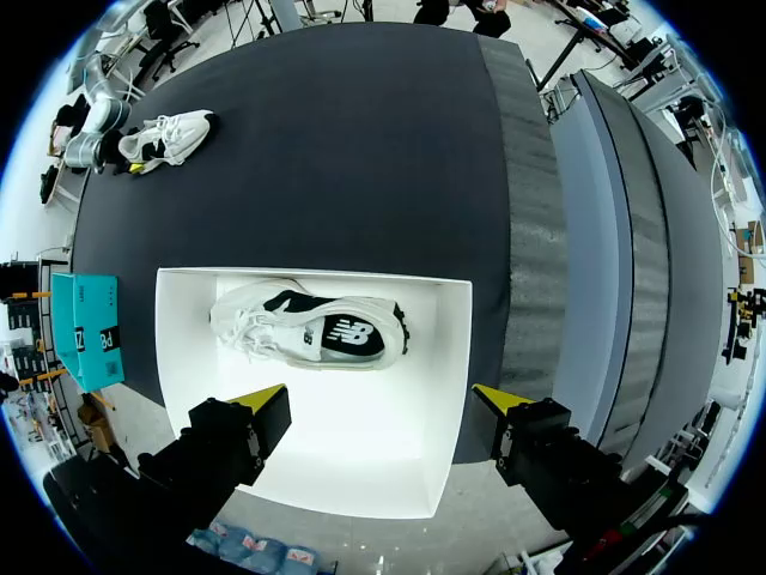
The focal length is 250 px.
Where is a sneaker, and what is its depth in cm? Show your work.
Pixel: (269, 320)
Endpoints: (301, 367), (315, 295)
Span in the image = √((315 - 301)² + (367 - 295)²) = 73 px
Real span ≈ 8.9 cm
Distance from the camera = focal length × real span / span in the image = 250 × 8.9 / 73 = 30.5 cm
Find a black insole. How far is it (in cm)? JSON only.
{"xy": [347, 334], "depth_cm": 32.7}
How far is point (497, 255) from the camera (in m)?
0.361
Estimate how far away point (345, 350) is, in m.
0.323
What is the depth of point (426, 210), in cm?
36.2
